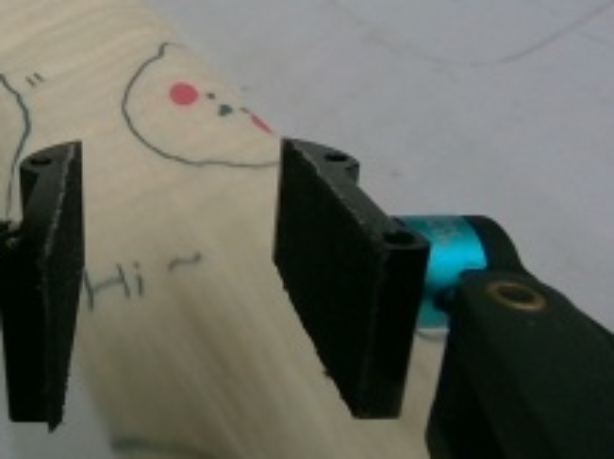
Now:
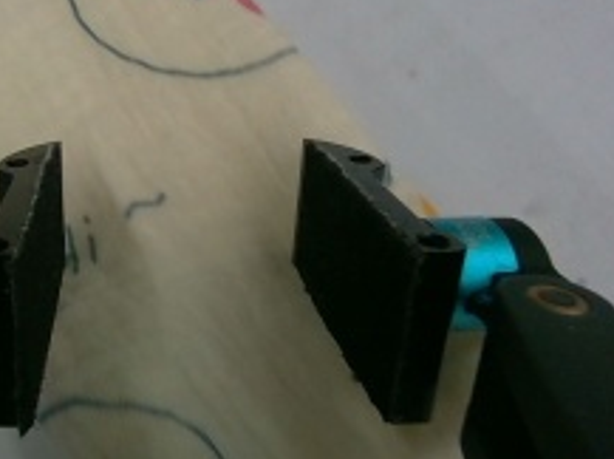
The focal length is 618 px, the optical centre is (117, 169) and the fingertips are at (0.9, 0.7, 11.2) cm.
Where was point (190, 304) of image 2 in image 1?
[218, 345]
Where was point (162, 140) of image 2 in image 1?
[195, 215]
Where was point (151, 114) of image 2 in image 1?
[186, 196]
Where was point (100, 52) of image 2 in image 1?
[146, 151]
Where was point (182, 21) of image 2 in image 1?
[210, 131]
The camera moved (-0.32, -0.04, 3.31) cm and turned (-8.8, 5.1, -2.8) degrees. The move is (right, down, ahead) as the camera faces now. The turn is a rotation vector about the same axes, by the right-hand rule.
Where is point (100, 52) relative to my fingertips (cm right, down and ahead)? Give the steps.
Same point in image 1: (146, 151)
Lens distortion: small
Corrected for the turn = (146, 151) rotated by (8.8, -5.1, 2.8) degrees = (94, 55)
Disparity in x = 94 − 100 = -6 px, too small to triangulate
Depth ≈ 11.4 cm
Right of the camera = (x − centre x) × depth / focal length = (100 − 117) × 11.4 / 618 = -0.3 cm
Down from the camera = (y − centre y) × depth / focal length = (52 − 169) × 11.4 / 618 = -2.2 cm
From the fingertips = (right, down, depth) − fingertips = (-0.3, -2.2, 11.4) − (0.9, 0.7, 11.2) = (-1.2, -2.9, 0.2) cm
If I closed now, would that point be between the fingertips? no
